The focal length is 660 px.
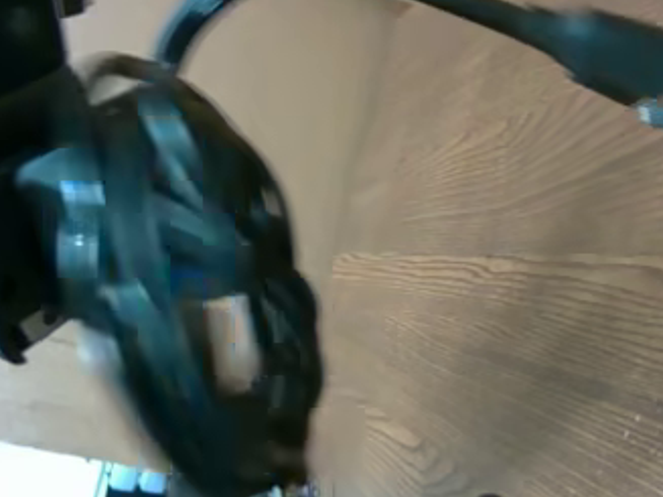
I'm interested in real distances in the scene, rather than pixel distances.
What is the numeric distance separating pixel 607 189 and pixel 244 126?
0.672 metres

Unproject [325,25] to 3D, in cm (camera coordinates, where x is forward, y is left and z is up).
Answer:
(99.6, 0.6, 32.9)

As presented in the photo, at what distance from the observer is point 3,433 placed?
2.971 feet

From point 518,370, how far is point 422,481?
14.7 cm

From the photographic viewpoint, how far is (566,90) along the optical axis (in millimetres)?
476

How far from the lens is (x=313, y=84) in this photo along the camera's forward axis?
3.280 feet

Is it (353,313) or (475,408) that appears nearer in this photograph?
(475,408)

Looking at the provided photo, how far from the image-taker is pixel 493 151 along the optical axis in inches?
22.28

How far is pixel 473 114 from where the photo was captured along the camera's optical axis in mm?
634

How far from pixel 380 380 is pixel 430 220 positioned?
0.172m

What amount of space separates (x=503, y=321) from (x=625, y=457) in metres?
0.164

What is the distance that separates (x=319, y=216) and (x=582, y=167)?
612 mm

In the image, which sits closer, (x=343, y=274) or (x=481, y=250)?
(x=481, y=250)

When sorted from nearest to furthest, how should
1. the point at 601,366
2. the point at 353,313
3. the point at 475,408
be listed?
the point at 601,366 < the point at 475,408 < the point at 353,313

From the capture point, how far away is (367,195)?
0.912 meters

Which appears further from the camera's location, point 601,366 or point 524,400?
point 524,400

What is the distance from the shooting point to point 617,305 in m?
0.358

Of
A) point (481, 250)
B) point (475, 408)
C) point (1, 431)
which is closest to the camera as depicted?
point (475, 408)

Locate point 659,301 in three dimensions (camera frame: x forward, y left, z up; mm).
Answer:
(326, -170, -27)

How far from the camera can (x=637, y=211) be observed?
1.189ft

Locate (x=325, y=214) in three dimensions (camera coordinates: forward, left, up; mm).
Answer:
(1013, 7, 51)

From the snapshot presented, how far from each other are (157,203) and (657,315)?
0.260m

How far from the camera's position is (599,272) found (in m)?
0.382
